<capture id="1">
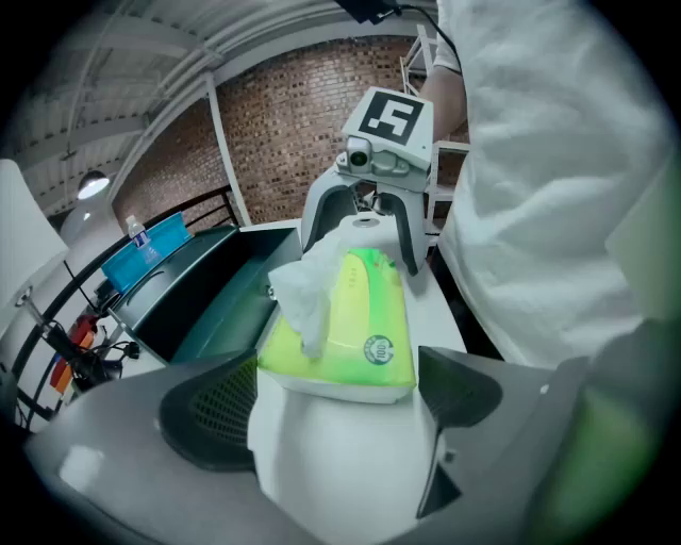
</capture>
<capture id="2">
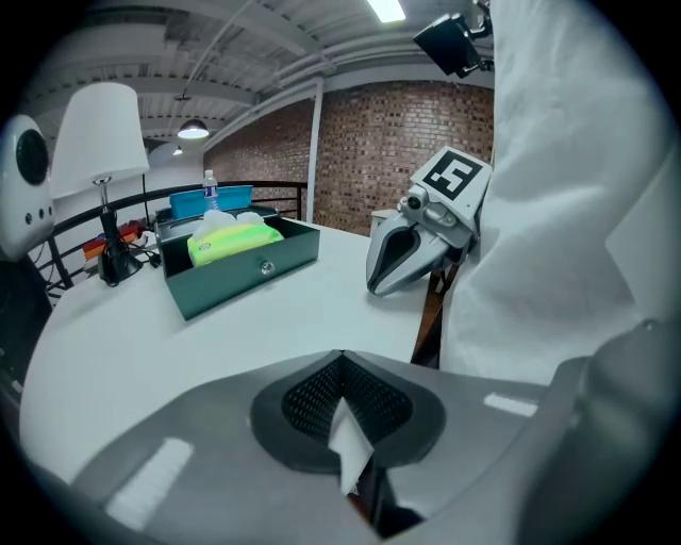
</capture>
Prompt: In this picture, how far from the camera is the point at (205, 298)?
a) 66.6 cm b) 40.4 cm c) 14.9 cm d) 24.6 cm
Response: c)

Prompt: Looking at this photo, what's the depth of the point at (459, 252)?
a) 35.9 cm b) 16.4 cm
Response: b)

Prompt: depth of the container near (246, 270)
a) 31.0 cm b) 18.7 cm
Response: b)

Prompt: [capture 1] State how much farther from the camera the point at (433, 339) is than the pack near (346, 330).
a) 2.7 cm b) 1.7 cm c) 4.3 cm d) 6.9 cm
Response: c)

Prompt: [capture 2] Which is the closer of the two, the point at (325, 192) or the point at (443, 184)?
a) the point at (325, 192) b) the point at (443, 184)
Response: b)

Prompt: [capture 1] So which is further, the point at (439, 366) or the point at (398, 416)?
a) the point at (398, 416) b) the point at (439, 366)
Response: a)

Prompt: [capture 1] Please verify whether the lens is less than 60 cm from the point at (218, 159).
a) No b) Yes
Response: a)

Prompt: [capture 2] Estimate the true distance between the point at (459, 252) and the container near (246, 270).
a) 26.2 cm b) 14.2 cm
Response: a)

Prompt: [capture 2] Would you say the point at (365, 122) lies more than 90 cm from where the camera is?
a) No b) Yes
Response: b)

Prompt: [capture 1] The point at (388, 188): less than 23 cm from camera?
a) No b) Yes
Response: b)

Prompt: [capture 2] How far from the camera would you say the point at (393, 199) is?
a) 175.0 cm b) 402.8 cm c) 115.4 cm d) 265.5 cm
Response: a)

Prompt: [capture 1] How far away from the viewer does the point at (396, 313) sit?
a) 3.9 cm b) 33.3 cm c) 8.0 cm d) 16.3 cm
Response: c)

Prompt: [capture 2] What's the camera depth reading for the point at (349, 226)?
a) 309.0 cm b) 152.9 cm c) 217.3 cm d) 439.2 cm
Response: c)

